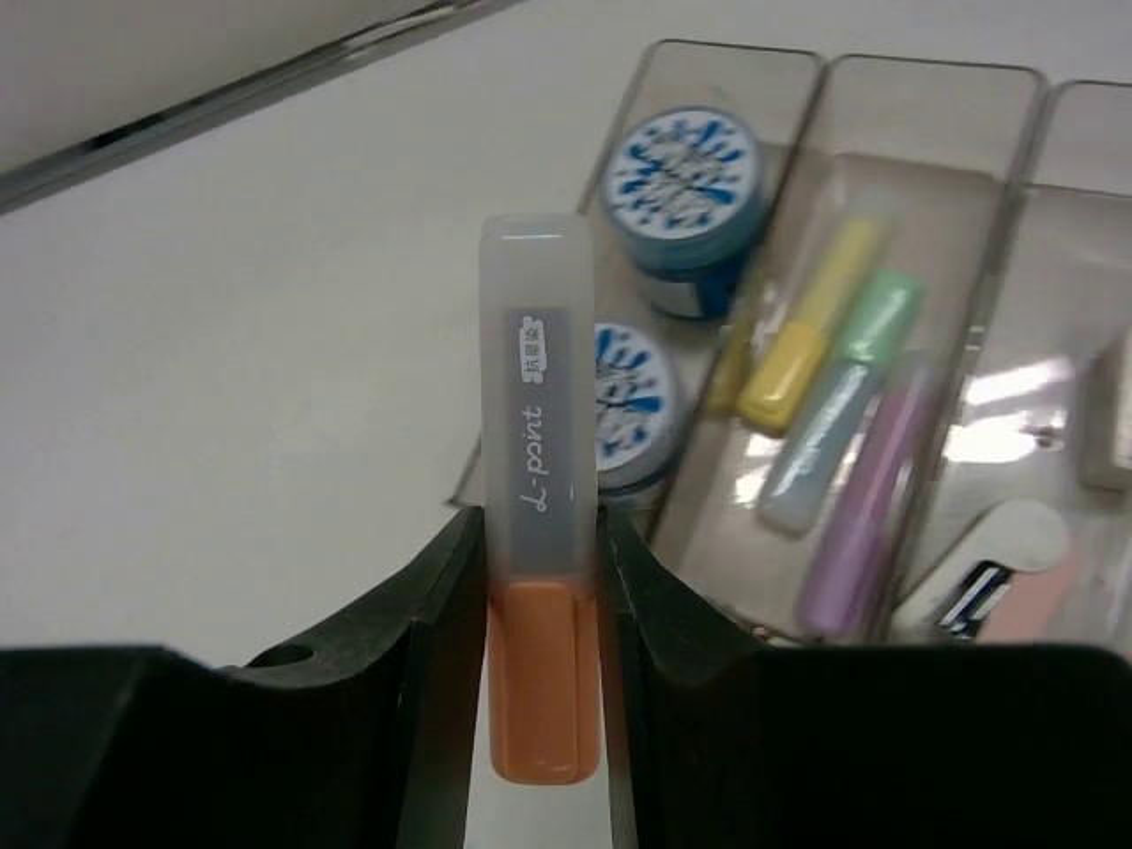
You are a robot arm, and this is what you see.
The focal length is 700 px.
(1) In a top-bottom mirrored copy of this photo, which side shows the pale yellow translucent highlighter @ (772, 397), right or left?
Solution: right
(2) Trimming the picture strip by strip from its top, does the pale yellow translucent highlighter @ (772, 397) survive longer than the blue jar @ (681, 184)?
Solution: yes
